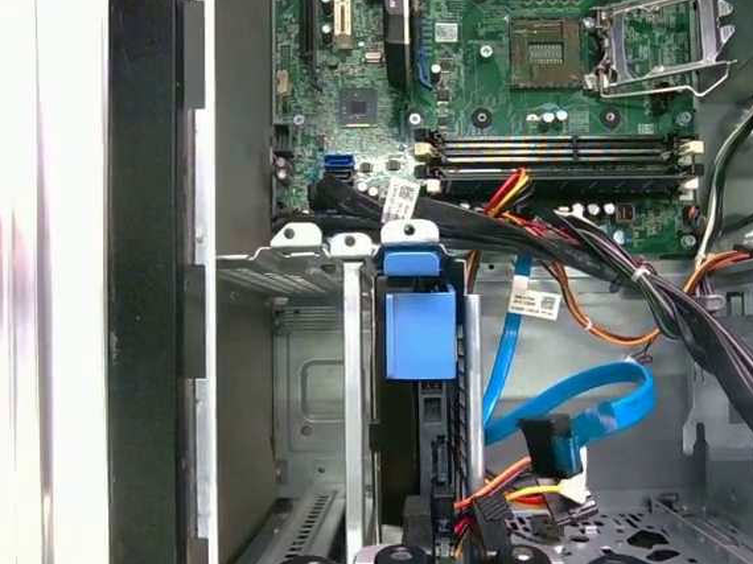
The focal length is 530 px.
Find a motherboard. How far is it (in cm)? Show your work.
Position in the image: (444, 94)
Edges: (274, 125), (694, 125)
Apparent span = 694 - 274 = 420 px
True span ≈ 24.3 cm
Distance = focal length * true span / apparent span = 530 * 24.3 / 420 = 30.7 cm
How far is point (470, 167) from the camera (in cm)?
29.5
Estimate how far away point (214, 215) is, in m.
0.150
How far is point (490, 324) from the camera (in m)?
0.313
